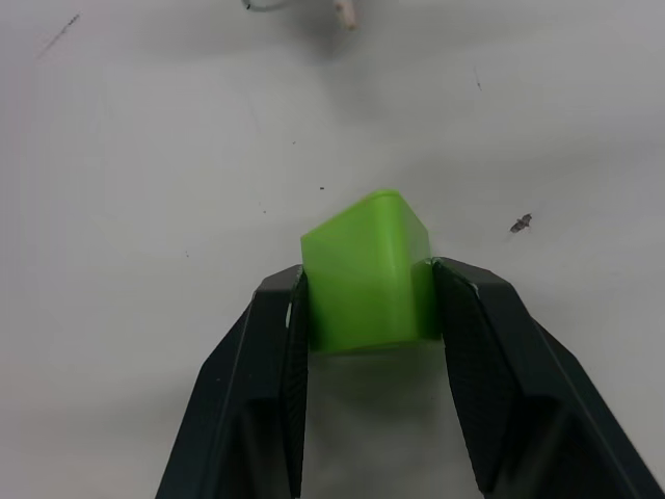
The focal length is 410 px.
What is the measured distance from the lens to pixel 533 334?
6.5cm

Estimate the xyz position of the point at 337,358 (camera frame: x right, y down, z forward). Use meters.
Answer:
(0.001, 0.026, 0.095)

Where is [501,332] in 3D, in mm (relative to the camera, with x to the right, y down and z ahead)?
(27, 14, 64)

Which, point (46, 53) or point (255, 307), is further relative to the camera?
point (46, 53)

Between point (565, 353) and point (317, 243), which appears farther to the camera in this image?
point (317, 243)

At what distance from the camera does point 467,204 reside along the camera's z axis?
4.16 inches

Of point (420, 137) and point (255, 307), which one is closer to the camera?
point (255, 307)

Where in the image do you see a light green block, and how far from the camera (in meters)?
(366, 277), 0.081 meters

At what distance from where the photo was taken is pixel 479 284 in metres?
0.073

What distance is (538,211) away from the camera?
0.339 ft

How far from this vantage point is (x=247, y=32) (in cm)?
12.5

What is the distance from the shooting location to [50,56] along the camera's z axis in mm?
132

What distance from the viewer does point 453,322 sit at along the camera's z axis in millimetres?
78

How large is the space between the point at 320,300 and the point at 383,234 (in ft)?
0.066

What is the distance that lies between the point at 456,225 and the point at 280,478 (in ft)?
0.233

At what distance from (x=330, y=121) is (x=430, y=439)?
84mm

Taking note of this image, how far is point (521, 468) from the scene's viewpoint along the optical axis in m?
0.062
